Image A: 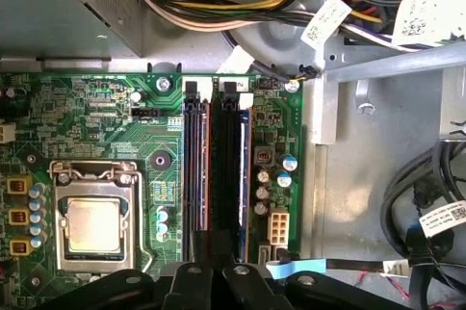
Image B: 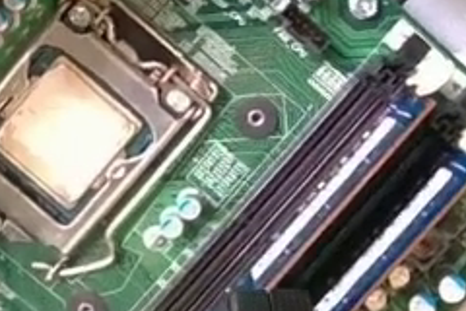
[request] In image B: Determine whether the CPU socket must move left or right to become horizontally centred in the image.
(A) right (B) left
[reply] A
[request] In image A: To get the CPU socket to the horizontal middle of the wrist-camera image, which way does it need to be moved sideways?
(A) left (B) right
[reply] B
